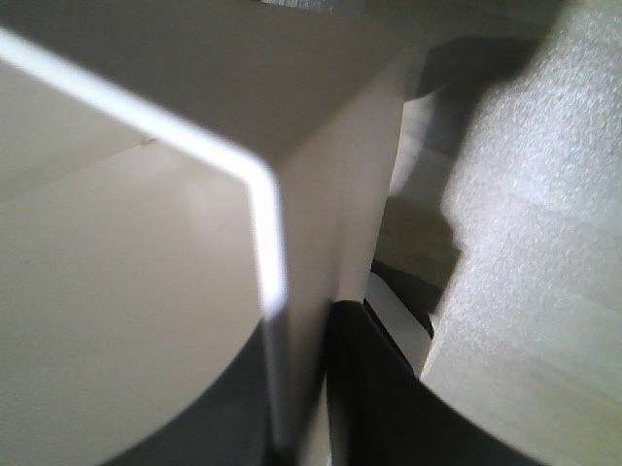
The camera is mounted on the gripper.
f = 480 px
- please estimate depth for point x=249, y=89
- Approximately 76 mm.
- How distant is point x=332, y=335 from point x=62, y=321?
- Approximately 208 mm.
- Which is farther from the spot the photo was taken from, point x=85, y=430 or point x=62, y=321?
- Point x=62, y=321.
